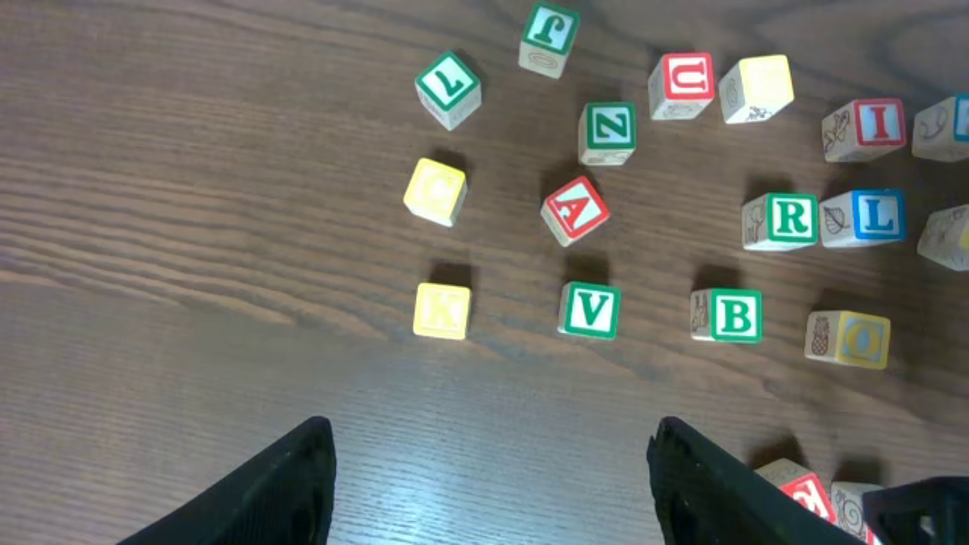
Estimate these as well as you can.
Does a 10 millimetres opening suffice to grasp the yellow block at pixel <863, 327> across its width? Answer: No.
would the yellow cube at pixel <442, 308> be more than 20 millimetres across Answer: Yes.
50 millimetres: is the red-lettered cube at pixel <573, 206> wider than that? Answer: No.
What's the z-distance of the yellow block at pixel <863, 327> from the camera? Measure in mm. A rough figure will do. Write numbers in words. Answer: Two hundred eighty-one millimetres.
